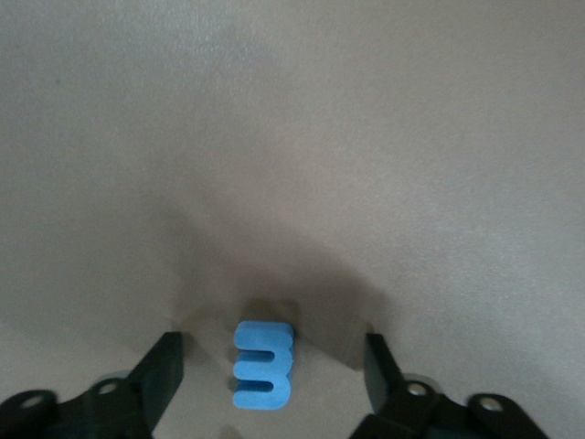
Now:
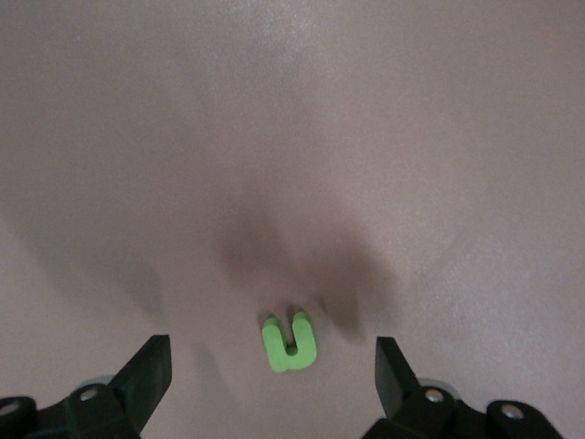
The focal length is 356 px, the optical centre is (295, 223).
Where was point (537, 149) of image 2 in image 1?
[396, 228]
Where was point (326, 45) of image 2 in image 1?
[145, 187]
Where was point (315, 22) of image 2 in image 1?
[125, 168]
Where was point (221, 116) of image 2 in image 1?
[66, 286]
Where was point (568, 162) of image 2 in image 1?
[431, 232]
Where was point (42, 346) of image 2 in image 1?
out of view
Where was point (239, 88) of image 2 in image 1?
[74, 254]
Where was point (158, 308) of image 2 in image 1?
out of view
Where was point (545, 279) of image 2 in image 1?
[447, 348]
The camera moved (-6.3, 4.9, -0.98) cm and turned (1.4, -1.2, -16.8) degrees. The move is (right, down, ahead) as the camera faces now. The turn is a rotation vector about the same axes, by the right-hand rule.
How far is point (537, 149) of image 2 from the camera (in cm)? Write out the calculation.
In image 1: (396, 228)
Lens distortion: small
With the camera's turn undone = (396, 228) rotated by (-1.4, 1.2, 16.8) degrees = (397, 267)
Disparity in x = 397 − 537 = -140 px
Pixels from centre = 397 − 295 = 102 px
Depth = (focal length × move right − pixels from centre × move ahead) / disparity = (356 × (-6.3) − 102 × (-0.98)) / (-140) = (-2242.8 − (-99.96)) / (-140) = -2142.84 / (-140) = 15.3 cm
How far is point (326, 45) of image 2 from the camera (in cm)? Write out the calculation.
In image 1: (145, 187)
Lens distortion: small
With the camera's turn undone = (145, 187) rotated by (-1.4, 1.2, 16.8) degrees = (169, 156)
Disparity in x = 169 − 326 = -157 px
Pixels from centre = 169 − 295 = -126 px
Depth = (focal length × move right − pixels from centre × move ahead) / disparity = (356 × (-6.3) − (-126) × (-0.98)) / (-157) = (-2242.8 − 123.48) / (-157) = -2366.28 / (-157) = 15.1 cm
